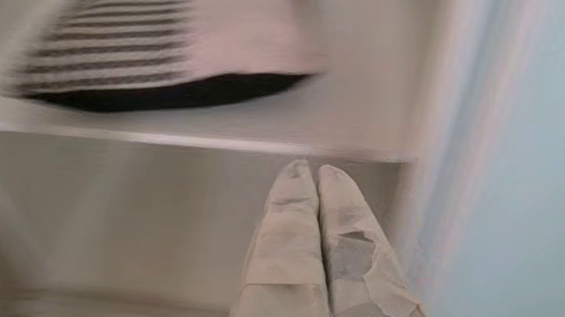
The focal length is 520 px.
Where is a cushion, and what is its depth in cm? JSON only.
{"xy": [175, 33], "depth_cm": 70.0}
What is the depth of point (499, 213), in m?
0.600
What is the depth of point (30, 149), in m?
1.005
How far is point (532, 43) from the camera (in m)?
0.443
